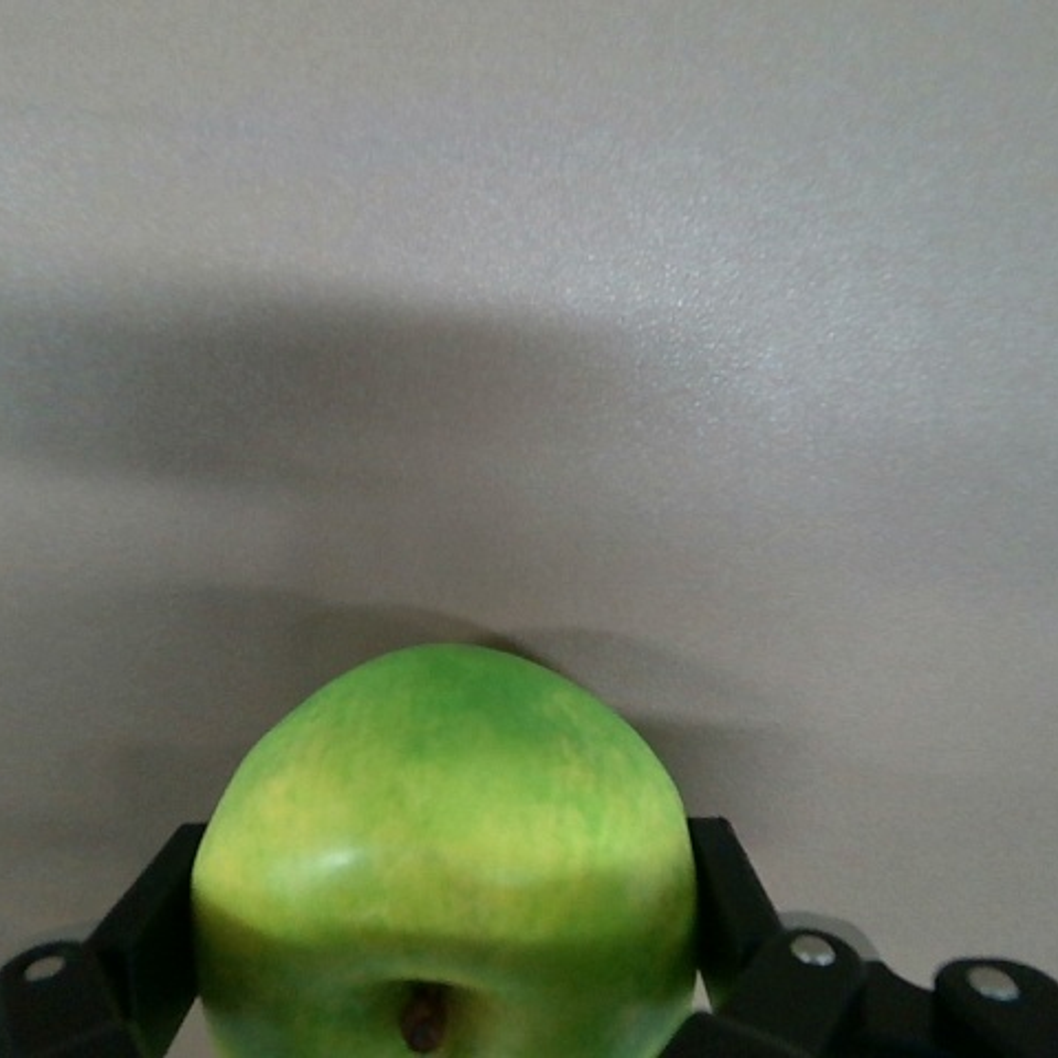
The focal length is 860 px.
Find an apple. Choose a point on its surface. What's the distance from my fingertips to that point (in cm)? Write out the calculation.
Where the fingertips would meet: at (456, 843), depth ≈ 16.4 cm
Apple: at (446, 860), depth ≈ 11.2 cm
Ahead = object depth - fingertip depth = 11.2 - 16.4 = -5.2 cm
Right of the fingertips ≈ 0.2 cm
Down from the fingertips ≈ -1.7 cm
Distance = sqrt(ahead^2 + right^2 + down^2) = sqrt((-5.2)^2 + 0.2^2 + (-1.7)^2) = 5.5 cm
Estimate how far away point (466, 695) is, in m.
0.128
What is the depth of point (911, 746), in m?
0.167
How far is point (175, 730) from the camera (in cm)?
16.7
